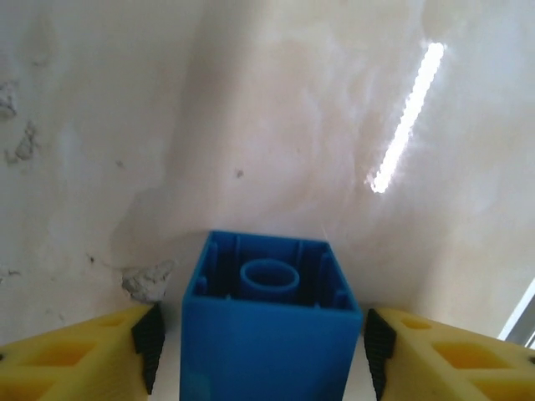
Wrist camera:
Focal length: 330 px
Give me the range from the camera to the blue lego. (Unit: centimeters) No need to be exact.
Answer:
about 6 centimeters
What left-right and up-down translation of the end effector aligns it with the blue lego, leaving depth alone in centimeters? No need to be exact.
Answer:
0 centimeters right, 3 centimeters up
